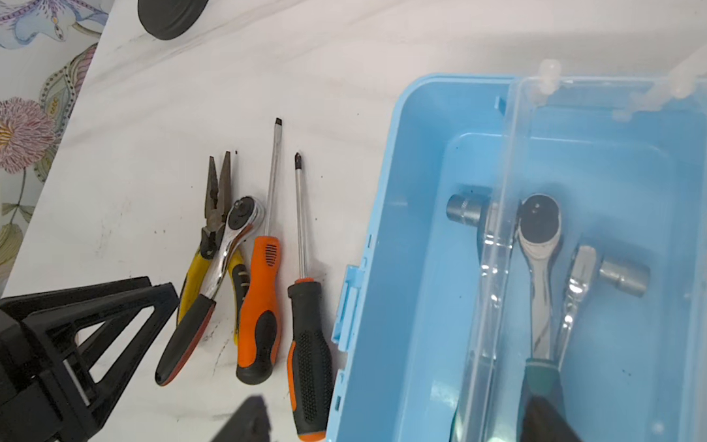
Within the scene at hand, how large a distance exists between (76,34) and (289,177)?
1.487 feet

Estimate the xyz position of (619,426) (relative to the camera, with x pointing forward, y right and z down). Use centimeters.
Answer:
(23.0, 14.0, 10.0)

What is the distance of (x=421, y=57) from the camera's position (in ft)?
1.072

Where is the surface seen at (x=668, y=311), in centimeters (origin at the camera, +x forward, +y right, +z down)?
(22.3, 16.7, 4.4)

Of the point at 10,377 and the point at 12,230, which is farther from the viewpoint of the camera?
the point at 12,230

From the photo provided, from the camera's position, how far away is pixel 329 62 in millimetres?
374

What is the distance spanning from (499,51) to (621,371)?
20.2 cm

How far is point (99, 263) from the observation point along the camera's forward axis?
0.500m

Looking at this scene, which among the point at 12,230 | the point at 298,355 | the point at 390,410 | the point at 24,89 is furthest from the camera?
the point at 12,230

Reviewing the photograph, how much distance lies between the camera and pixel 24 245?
593 millimetres

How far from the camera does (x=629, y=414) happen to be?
22.8 cm

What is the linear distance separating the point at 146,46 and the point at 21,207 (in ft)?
0.950

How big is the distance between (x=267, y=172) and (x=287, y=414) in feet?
0.597

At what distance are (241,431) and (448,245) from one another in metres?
0.223

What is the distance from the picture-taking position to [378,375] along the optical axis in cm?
26.3

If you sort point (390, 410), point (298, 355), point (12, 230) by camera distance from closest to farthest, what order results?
point (390, 410), point (298, 355), point (12, 230)

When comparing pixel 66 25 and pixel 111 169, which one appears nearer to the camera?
pixel 111 169

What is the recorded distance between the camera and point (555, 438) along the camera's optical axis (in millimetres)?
79

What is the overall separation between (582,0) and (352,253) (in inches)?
9.03

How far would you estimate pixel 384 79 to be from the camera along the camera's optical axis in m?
0.342

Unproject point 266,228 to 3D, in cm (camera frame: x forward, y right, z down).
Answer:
(37.4, -7.0, 0.3)

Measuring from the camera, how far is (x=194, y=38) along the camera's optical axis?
482mm

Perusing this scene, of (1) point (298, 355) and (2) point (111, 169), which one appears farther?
(2) point (111, 169)
